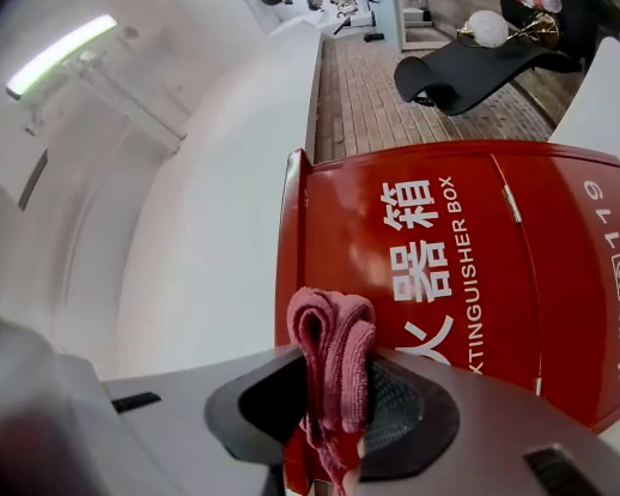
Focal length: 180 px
In this image, is pixel (351, 174) over 28 cm away from the camera? True or false? Answer: false
Not the pixel distance, the real one: how far is pixel (285, 204) from pixel (274, 135) in cm? Answer: 83
Figure out the depth difference between pixel (274, 135) and the closer pixel (285, 204)
Measure in cm. Answer: 64
Is pixel (303, 265) nearer to the camera than pixel (249, 131), or the other way round? Answer: pixel (303, 265)
I'd like the distance from the camera to pixel (456, 107). Measure in cm. Answer: 40
